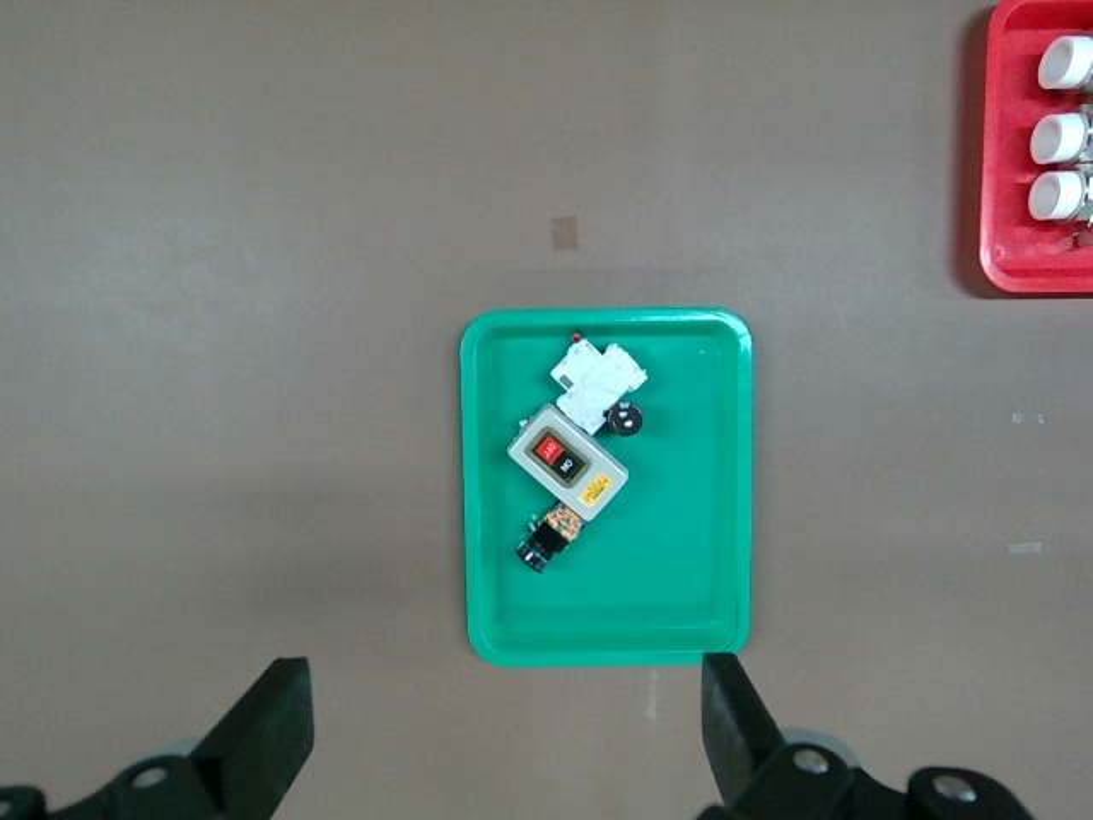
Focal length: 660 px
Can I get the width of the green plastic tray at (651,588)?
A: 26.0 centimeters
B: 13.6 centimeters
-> A
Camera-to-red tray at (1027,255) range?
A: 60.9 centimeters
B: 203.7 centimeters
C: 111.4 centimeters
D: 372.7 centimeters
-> A
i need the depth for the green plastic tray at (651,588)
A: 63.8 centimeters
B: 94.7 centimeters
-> A
